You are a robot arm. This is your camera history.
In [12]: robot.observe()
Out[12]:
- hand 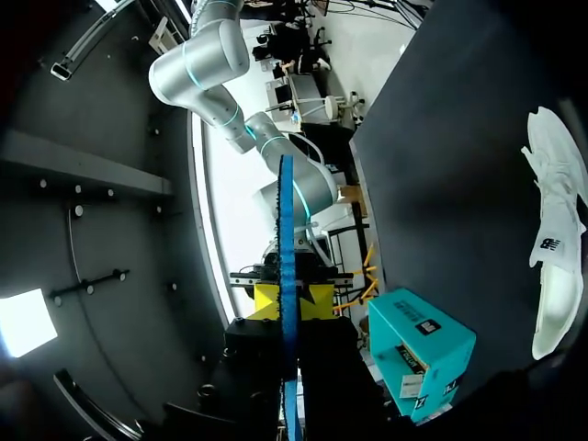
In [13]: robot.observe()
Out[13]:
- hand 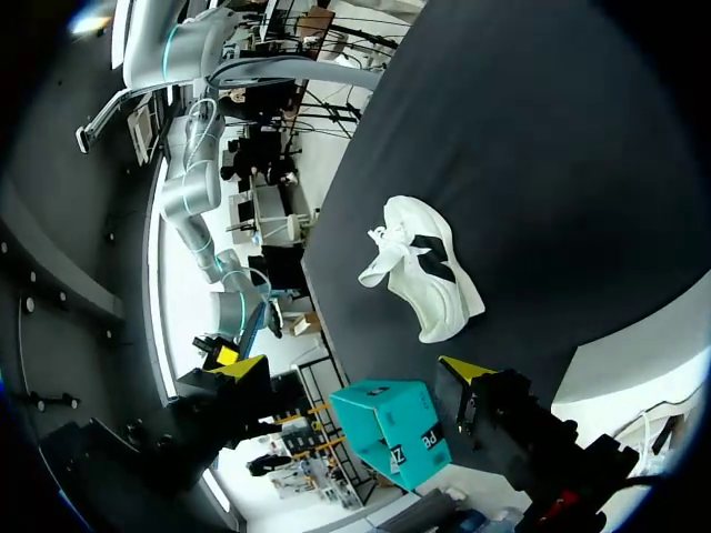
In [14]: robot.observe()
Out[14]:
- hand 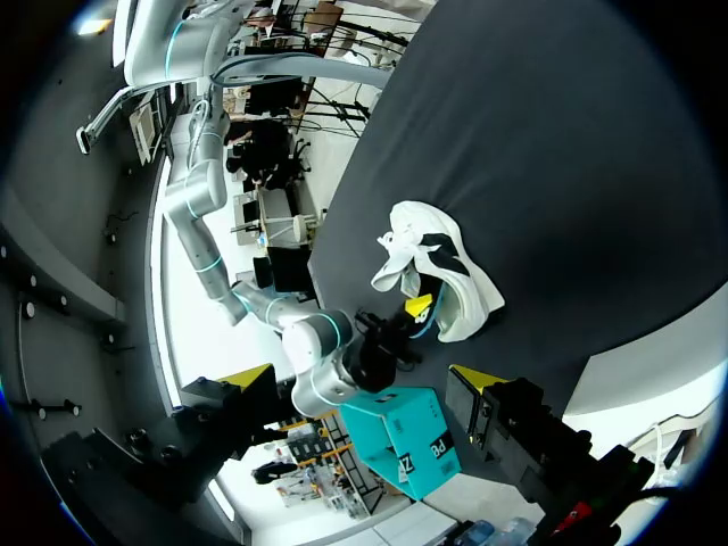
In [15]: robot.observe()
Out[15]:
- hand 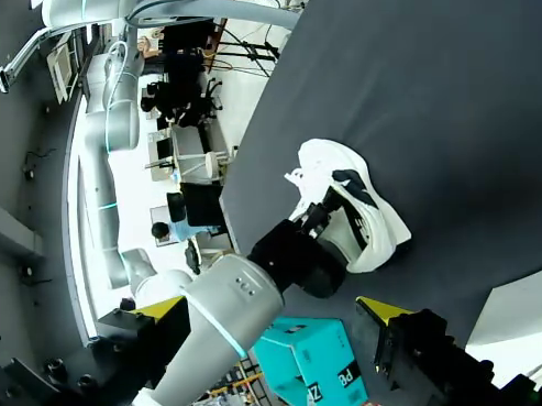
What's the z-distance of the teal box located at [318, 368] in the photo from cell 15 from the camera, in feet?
Maybe 1.5 feet.
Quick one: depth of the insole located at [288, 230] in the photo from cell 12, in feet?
The insole located at [288, 230] in the photo from cell 12 sits about 0.3 feet away.
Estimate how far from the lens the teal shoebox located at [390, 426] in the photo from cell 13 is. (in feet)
It's roughly 1.5 feet from the lens.
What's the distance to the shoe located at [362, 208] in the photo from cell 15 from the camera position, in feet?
That's 1.1 feet.
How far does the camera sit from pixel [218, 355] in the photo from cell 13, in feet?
It's 1.1 feet away.
